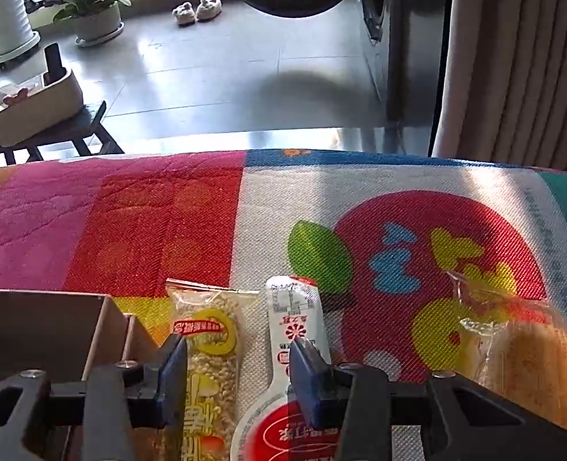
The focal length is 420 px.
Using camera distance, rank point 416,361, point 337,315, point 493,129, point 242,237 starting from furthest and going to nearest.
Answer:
point 493,129, point 242,237, point 337,315, point 416,361

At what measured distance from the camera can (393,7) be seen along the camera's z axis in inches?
36.01

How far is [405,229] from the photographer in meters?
0.230

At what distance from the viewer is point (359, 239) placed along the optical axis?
22.9 cm

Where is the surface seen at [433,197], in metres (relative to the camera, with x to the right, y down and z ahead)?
(0.090, -0.020, 0.244)

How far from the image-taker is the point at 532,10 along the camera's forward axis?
18.46 inches

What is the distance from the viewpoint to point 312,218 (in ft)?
0.793

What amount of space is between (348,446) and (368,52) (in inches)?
58.01

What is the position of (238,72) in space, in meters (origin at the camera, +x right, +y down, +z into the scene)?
(-0.153, -0.576, 1.487)

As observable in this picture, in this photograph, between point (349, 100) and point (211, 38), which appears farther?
point (211, 38)

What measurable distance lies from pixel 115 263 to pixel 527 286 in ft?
0.749

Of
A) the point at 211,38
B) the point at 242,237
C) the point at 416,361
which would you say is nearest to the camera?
the point at 416,361

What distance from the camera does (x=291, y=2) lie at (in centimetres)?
138.9

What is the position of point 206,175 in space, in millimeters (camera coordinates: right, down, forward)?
(-50, -36, 274)

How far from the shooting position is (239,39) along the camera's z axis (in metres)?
1.681

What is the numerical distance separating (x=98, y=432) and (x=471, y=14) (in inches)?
24.48

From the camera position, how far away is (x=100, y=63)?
5.614 feet

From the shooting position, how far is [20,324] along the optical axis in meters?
0.146

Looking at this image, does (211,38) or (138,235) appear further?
(211,38)

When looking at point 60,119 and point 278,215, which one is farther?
point 60,119

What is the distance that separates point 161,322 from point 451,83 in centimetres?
56.1

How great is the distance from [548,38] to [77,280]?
25.60 inches

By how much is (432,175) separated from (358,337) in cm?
12.2
